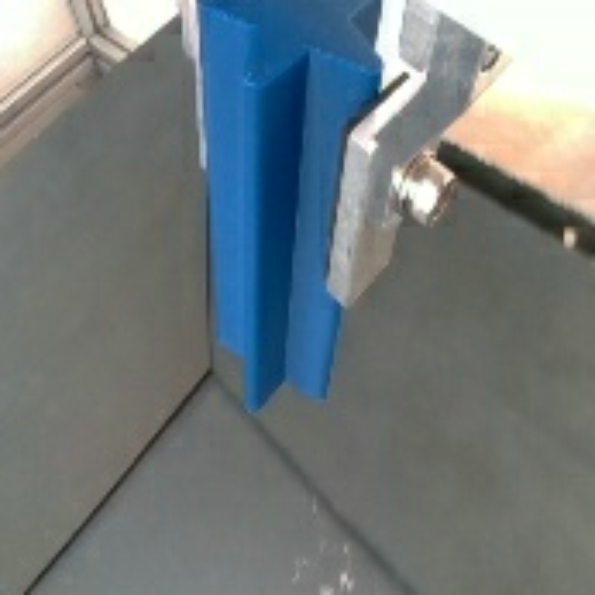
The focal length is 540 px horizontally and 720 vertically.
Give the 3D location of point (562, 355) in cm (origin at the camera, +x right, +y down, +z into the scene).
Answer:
(15.5, 2.6, 32.7)

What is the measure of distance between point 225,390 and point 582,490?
0.922 feet

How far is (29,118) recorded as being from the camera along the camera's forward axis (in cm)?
80.7

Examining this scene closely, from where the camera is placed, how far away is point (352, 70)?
0.383 feet

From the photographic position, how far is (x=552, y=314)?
33.0 centimetres

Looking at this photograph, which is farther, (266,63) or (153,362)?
(153,362)

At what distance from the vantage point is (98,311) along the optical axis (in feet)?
1.43

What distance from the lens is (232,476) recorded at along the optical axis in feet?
1.45

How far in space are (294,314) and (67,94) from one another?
81.8 centimetres

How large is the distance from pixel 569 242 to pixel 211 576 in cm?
30.1

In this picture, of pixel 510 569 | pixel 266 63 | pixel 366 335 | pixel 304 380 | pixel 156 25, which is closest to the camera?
pixel 266 63

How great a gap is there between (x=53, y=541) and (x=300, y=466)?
8.06 inches

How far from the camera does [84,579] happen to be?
0.41 meters

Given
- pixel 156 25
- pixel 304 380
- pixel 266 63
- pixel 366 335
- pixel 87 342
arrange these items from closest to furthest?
pixel 266 63
pixel 304 380
pixel 366 335
pixel 87 342
pixel 156 25

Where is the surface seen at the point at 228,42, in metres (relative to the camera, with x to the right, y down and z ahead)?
(-0.015, -0.042, 0.119)

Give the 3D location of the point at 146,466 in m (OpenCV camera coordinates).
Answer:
(-0.130, 0.109, 0.453)

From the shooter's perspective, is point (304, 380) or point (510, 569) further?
point (510, 569)

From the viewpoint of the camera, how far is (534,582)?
33.4cm

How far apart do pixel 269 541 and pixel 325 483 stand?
0.06m

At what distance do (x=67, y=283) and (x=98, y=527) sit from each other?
15.3cm

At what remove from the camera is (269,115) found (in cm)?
11.9

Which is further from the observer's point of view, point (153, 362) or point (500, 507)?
point (153, 362)

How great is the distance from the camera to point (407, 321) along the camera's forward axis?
14.94 inches
